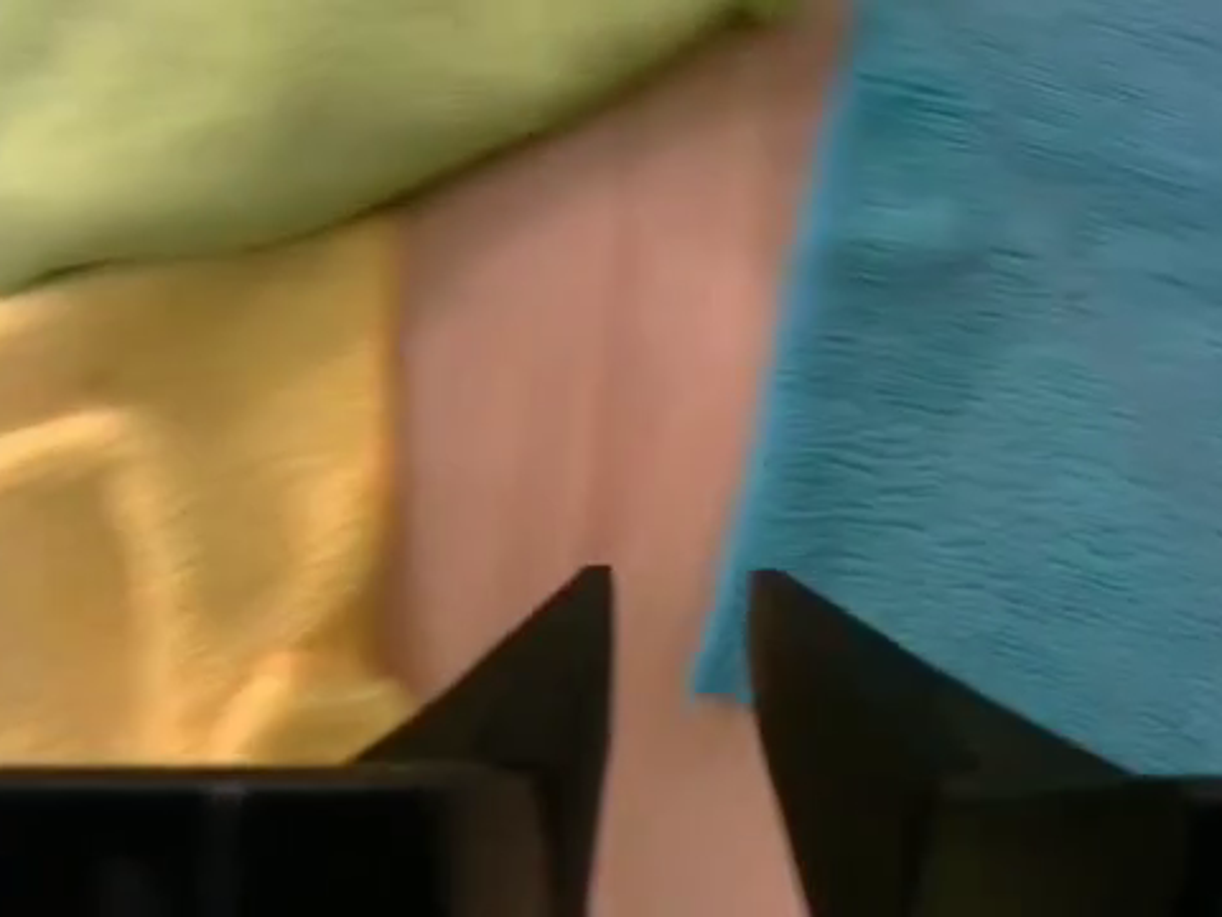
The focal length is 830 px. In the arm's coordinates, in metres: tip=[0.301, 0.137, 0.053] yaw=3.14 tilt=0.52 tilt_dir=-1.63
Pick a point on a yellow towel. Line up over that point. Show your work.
Yellow towel: at (95, 472)
Where the gripper would land: (656, 608)
Gap right in the image ≈ -0.105 m
Gap up in the image ≈ 0.025 m
Image right, in the arm's axes = (cos(yaw), sin(yaw)) = (cos(3.14), sin(3.14)) = (-1.000, 0.002)
Image up, in the arm's axes = (-sin(yaw), cos(yaw)) = (-0.002, -1.000)
Move = gap right × image right + gap up × image up = -0.105 × (-1.000, 0.002) + 0.025 × (-0.002, -1.000) = (0.105, -0.025) m
Goal = tip + move = (0.301, 0.137) + (0.105, -0.025) = (0.406, 0.112) m
Length of the move = √(0.105² + (-0.025)²) = 0.108 m
Lined up to begin with (within 0.02 m)? 0.108 ≥ 0.02, so no
